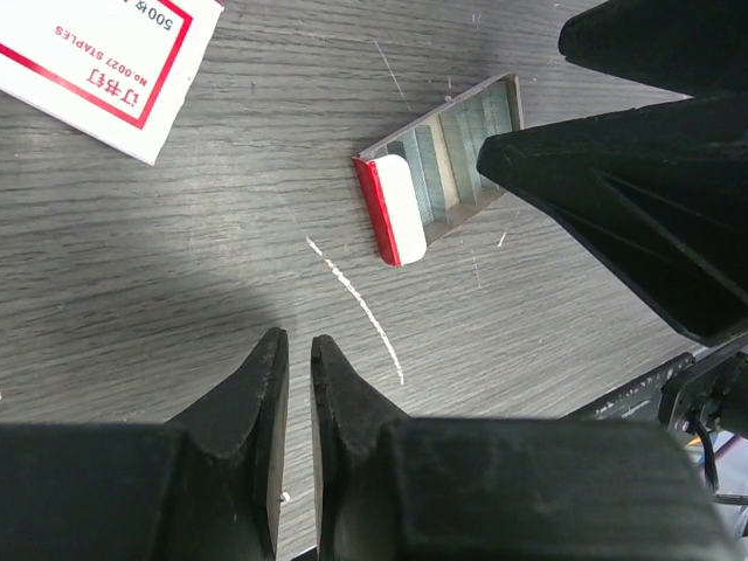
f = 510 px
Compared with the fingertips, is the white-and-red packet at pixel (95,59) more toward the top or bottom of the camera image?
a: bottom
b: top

b

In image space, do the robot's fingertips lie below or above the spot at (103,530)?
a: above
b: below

a

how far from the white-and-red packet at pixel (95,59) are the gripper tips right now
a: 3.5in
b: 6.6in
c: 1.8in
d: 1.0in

a

